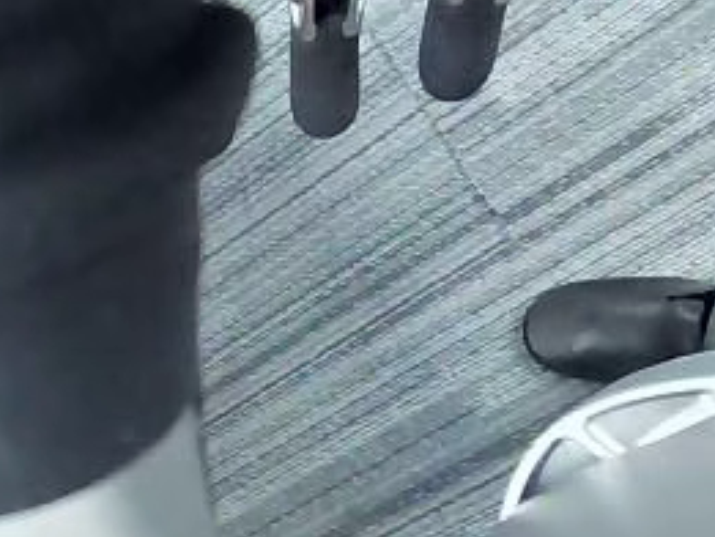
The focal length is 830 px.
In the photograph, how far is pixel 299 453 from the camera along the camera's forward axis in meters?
0.625

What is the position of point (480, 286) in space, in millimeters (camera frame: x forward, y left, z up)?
(615, -83, -13)

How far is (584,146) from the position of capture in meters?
0.614

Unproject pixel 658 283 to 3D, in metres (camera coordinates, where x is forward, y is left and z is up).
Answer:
(0.575, -0.183, -0.011)

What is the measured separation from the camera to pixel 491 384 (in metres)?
0.605

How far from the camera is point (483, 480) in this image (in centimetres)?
59.8

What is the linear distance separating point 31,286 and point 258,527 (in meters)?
0.609

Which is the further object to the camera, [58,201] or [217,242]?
[217,242]

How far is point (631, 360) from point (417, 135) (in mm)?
213

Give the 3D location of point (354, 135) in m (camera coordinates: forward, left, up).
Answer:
(0.647, 0.004, 0.100)

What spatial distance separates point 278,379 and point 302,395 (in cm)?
2.3

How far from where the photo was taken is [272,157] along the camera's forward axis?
659mm

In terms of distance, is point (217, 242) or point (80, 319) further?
point (217, 242)

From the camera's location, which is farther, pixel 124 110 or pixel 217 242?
pixel 217 242

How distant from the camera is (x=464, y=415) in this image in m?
0.606

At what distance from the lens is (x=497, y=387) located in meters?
0.604

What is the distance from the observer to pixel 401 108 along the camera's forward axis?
0.643 m

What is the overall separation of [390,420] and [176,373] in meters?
0.563

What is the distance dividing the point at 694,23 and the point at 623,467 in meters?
0.507

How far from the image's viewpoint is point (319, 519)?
2.018ft
